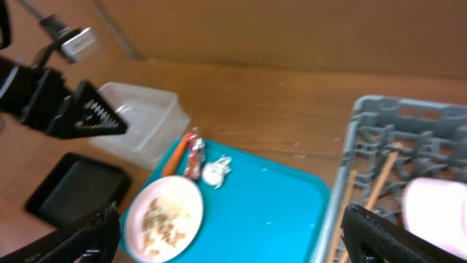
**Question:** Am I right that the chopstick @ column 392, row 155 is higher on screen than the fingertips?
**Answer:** Yes.

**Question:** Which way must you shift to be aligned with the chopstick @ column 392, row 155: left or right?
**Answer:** I'd say right.

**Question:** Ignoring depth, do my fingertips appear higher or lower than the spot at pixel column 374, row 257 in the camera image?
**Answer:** The fingertips are higher in the camera image.

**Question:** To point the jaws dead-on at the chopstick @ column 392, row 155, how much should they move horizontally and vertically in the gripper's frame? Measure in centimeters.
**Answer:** The alignment correction needed for the chopstick @ column 392, row 155 in the end effector's frame is 24.8 cm right and 11.5 cm down.

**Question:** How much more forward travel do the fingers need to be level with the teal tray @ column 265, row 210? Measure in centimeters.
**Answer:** 29.9 cm forward.

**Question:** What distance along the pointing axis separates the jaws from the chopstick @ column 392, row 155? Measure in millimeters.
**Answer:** Something like 244 mm.

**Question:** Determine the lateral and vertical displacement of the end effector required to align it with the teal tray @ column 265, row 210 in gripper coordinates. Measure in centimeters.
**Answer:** Move the gripper 6.7 cm right and 27.6 cm down.

